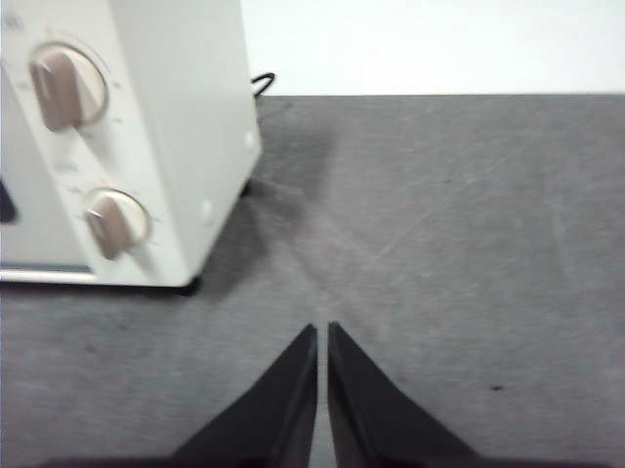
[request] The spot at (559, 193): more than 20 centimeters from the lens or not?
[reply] yep
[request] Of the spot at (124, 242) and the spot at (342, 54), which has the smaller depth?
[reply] the spot at (124, 242)
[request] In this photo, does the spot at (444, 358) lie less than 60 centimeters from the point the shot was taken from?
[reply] yep
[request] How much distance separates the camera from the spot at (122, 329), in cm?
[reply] 28.4 centimeters
